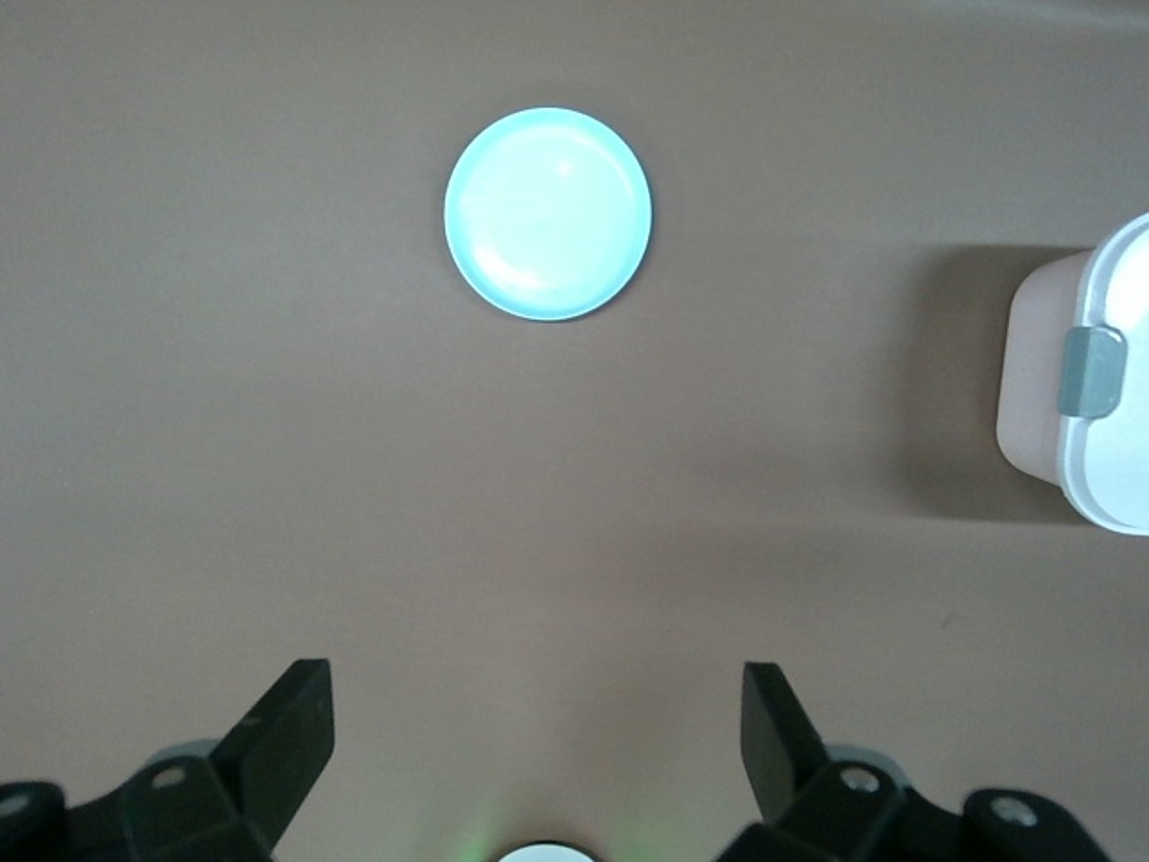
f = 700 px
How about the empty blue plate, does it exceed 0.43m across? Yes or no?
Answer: No
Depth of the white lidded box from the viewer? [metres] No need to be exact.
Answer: 0.50m
